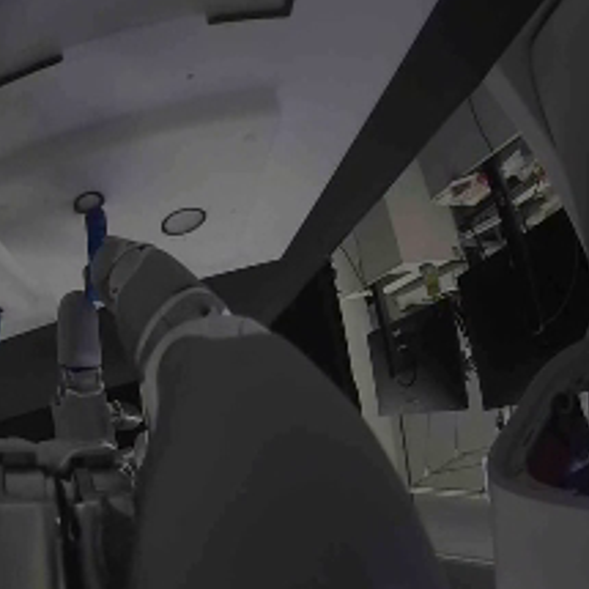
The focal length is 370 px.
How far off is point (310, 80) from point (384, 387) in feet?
5.909

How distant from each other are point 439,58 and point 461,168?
0.981 metres

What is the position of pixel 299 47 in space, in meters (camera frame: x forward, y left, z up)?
(0.117, -0.006, 0.064)

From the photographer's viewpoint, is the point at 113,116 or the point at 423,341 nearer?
the point at 113,116

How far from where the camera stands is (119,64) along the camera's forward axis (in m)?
0.092

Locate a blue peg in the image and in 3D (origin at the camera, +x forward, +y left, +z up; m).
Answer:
[94,228], at (0.119, 0.069, 0.022)

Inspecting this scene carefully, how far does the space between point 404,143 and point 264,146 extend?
0.320 feet

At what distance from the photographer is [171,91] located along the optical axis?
0.110 m

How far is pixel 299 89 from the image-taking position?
0.440 ft

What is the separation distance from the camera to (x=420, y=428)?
12.377ft

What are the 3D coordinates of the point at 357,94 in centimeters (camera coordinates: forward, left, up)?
(14.9, -2.8, 6.4)

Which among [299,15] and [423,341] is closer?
[299,15]

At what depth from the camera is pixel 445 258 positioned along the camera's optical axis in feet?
5.782

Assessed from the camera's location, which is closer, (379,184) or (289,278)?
(379,184)

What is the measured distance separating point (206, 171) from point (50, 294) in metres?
0.117

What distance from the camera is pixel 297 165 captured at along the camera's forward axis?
0.181 meters

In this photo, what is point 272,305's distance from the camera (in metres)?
0.449

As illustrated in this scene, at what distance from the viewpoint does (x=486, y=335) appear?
3.631 ft
